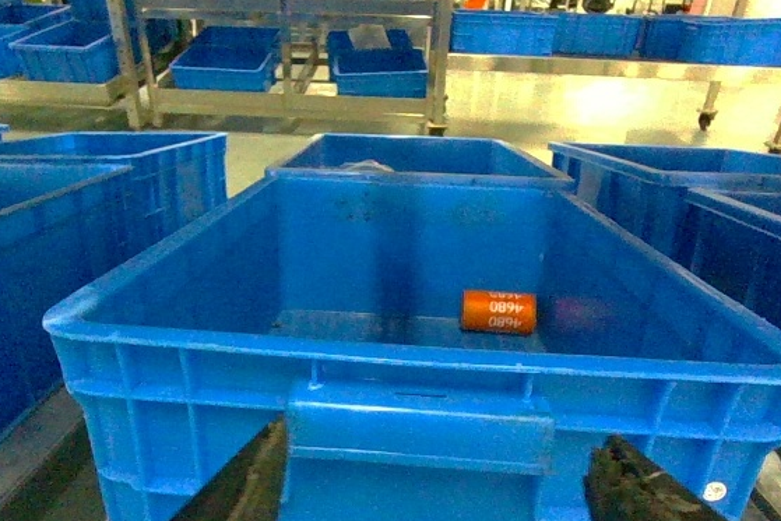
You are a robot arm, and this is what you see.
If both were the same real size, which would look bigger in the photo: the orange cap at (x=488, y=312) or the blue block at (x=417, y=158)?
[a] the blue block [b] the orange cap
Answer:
[b] the orange cap
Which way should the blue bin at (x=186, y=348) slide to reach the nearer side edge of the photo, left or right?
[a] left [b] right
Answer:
[a] left
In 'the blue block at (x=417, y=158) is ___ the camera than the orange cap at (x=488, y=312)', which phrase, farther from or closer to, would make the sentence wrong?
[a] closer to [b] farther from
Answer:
[a] closer to
